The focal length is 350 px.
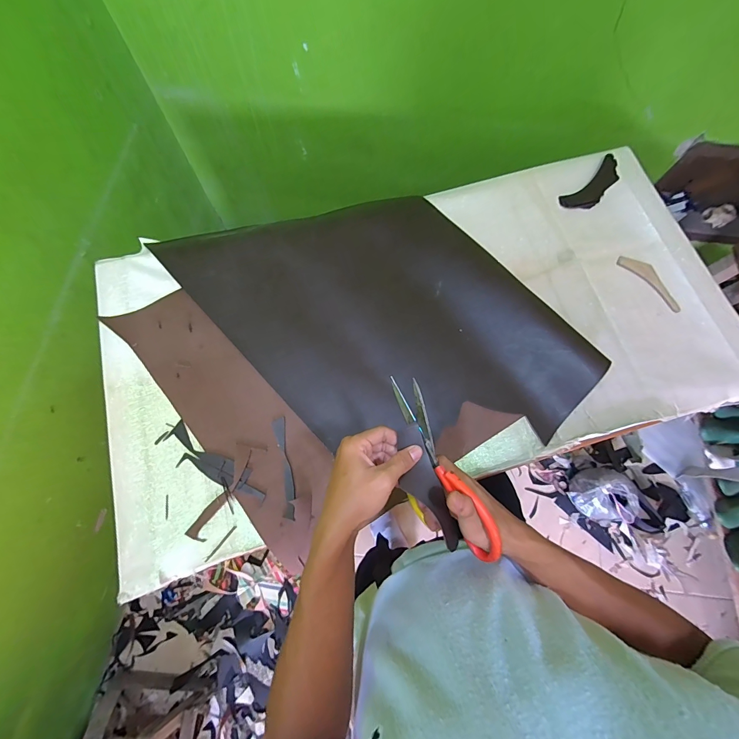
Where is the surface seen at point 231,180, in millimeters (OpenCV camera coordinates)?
(-517, -711, 1310)

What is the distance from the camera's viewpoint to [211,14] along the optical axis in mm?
874

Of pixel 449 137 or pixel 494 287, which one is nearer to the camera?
pixel 494 287

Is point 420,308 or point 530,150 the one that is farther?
point 530,150

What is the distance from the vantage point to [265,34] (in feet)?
2.95

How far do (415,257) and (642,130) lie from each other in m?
0.86

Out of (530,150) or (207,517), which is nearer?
(207,517)

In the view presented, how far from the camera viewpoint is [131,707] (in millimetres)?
1072

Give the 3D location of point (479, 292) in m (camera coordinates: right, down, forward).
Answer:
(0.217, -0.152, 0.692)

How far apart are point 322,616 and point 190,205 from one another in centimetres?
141.2

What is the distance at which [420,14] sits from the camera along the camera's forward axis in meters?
0.88

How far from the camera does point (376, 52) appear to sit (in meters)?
0.92

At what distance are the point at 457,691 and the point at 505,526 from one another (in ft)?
0.54

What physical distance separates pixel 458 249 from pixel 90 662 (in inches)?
60.85

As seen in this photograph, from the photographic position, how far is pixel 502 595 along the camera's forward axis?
31.1 cm

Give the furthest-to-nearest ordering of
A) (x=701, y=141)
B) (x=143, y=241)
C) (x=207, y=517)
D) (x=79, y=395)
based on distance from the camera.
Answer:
1. (x=701, y=141)
2. (x=79, y=395)
3. (x=143, y=241)
4. (x=207, y=517)

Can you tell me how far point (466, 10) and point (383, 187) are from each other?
0.47 meters

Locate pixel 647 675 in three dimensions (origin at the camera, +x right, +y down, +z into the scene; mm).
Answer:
(169, 186, 212)

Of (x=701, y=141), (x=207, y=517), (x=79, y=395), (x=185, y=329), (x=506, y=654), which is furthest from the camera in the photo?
(x=701, y=141)

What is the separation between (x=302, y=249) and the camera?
2.375 ft

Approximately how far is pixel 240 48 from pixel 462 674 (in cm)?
133.8

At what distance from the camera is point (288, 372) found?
0.64 metres

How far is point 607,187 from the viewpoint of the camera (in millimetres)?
792
